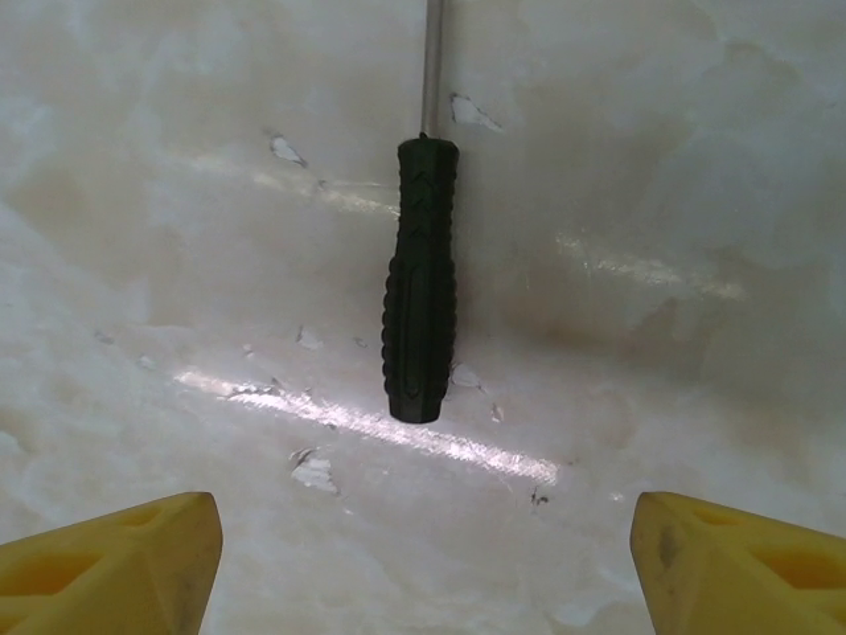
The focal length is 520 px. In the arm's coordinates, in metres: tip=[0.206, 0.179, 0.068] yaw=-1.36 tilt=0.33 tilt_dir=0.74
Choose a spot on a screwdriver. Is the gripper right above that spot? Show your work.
Screwdriver: pixel (421, 285)
Going straight down, the gripper lands at: (460, 408)
Offset right in the image ≈ -0.009 m
Offset up in the image ≈ 0.039 m
Image right, in the arm's axes = (cos(yaw), sin(yaw)) = (cos(-1.36), sin(-1.36)) = (0.209, -0.978)
Image up, in the arm's axes = (-sin(yaw), cos(yaw)) = (0.978, 0.209)
Move = offset right · image right + offset up · image up = -0.009 · (0.209, -0.978) + 0.039 · (0.978, 0.209) = (0.036, 0.017) m
Target = tip + move = (0.206, 0.179) + (0.036, 0.017) = (0.242, 0.196) m
Distance to move = √(0.036² + 0.017²) = 0.040 m
Lined up (within 0.02 m)? 0.040 ≥ 0.02, so no
